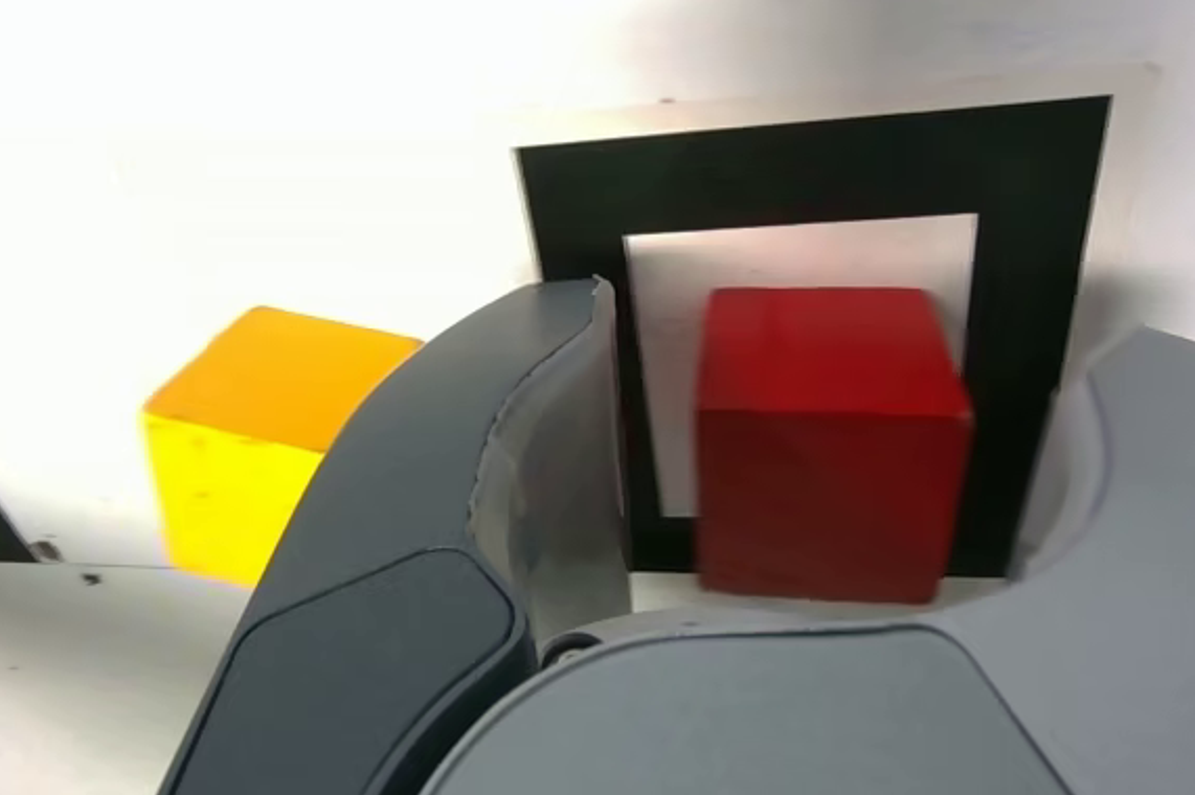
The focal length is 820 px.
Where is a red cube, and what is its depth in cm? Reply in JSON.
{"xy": [829, 438], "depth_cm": 12.1}
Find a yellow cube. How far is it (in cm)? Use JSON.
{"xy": [254, 423], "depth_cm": 14.7}
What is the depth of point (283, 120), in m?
0.151
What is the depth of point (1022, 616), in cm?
6.1
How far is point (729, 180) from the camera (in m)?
0.144
